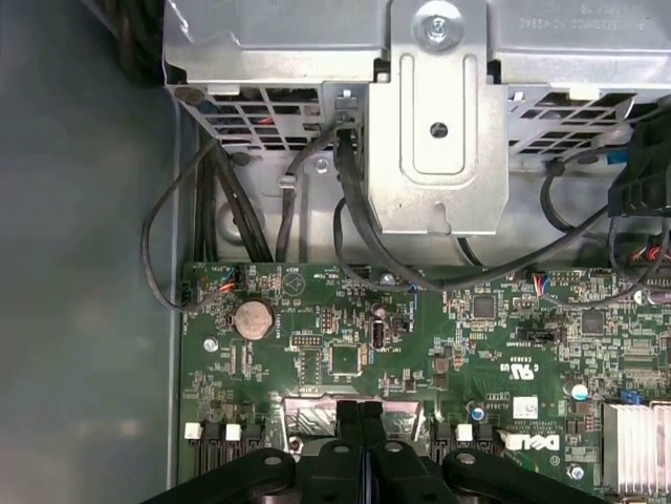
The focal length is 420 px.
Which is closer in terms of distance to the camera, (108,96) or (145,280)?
(108,96)

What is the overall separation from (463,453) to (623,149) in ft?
0.592

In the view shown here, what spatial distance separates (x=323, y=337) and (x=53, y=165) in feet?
0.475

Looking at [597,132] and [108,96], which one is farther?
[597,132]

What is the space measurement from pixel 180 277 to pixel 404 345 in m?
0.125

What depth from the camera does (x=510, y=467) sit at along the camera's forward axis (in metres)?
0.100

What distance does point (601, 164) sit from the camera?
0.236 metres

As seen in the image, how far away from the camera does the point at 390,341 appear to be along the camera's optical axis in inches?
8.73

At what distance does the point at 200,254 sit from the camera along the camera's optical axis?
0.236 m

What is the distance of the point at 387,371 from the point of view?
22.1cm

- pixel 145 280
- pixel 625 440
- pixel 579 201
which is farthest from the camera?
pixel 579 201

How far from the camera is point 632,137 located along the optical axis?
6.93 inches

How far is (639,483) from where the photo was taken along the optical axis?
0.684 feet

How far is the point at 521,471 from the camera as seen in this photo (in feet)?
0.320

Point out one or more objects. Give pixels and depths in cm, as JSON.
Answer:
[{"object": "metal drive cage", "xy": [440, 116], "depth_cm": 14.3}]

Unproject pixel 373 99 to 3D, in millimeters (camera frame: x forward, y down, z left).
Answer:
(144, -54, -14)

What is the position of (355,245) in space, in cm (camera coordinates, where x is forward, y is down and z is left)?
(23.7, -0.7, -1.3)

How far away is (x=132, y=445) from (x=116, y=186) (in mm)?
110
